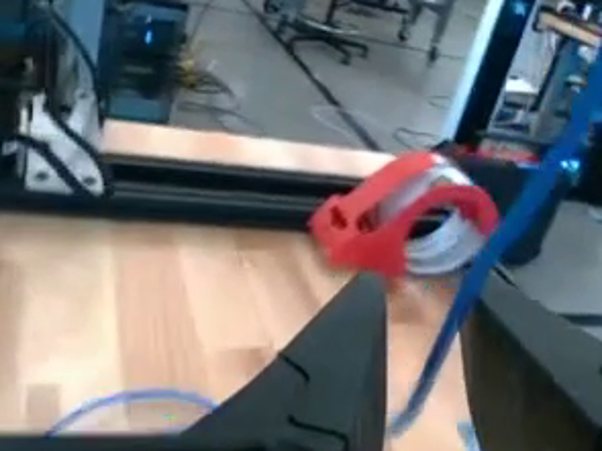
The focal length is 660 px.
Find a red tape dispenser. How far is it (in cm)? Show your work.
Pixel: (362, 223)
Endpoints: (339, 266), (472, 186)
Apparent size = √((472 − 339)² + (266 − 186)²) = 155 px
Actual size ≈ 11.8 cm
Depth = focal length × actual size / apparent size = 660 × 11.8 / 155 = 50.2 cm
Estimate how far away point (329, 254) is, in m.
0.49
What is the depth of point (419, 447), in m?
0.35
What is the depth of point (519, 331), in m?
0.08
